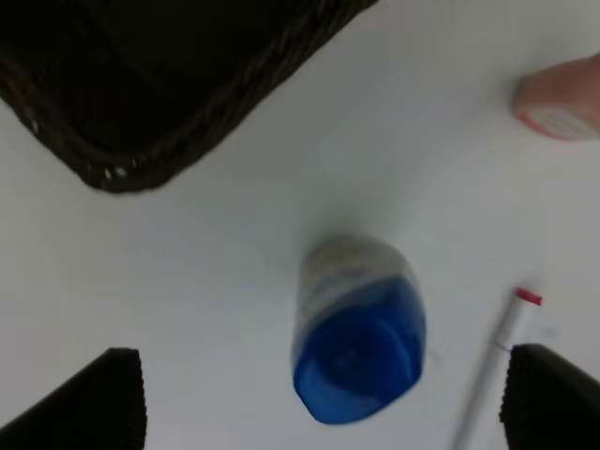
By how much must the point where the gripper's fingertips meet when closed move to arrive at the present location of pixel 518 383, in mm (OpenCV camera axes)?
(39, 1, -10)

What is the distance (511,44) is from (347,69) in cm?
9.5

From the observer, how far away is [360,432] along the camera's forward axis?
35.9 centimetres

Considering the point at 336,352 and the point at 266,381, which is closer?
the point at 336,352

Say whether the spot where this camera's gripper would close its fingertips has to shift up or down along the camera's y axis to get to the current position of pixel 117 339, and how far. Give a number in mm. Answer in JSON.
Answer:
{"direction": "down", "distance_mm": 37}

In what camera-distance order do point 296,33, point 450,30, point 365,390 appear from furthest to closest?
1. point 450,30
2. point 296,33
3. point 365,390

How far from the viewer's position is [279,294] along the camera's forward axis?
0.34 metres

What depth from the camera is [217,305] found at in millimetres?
345

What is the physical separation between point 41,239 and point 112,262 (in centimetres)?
4.2

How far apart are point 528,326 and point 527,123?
12.3 cm

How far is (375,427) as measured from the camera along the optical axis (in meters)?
0.36

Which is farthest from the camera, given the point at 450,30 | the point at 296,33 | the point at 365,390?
the point at 450,30

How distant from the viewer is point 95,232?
1.101ft

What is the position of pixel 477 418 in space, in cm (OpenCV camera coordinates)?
(10.6, 11.7, 35.2)

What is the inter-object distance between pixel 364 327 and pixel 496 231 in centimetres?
19.0

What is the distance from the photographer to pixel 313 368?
0.597 ft

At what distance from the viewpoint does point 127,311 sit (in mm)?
343

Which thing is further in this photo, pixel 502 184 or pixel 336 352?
pixel 502 184

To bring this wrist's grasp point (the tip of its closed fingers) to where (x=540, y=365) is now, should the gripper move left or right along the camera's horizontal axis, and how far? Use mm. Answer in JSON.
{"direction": "right", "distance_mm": 40}

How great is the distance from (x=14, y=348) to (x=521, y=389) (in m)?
0.32

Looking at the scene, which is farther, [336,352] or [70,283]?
[70,283]

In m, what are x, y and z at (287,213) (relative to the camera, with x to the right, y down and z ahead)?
(-0.011, -0.009, 0.339)

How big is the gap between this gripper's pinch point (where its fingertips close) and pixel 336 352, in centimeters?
5.8

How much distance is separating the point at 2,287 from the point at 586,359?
1.168 ft

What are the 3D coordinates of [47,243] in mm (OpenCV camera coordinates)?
(-150, 9, 335)

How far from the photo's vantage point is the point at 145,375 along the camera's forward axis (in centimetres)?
34.7

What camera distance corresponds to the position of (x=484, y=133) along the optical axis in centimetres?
33.6
